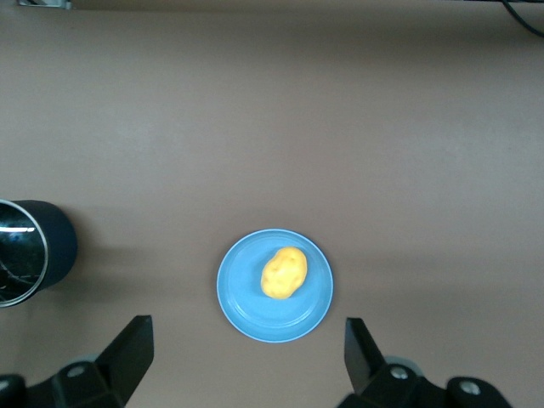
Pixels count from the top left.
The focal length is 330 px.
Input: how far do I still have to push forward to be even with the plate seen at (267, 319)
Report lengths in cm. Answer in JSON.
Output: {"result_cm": 40.1}
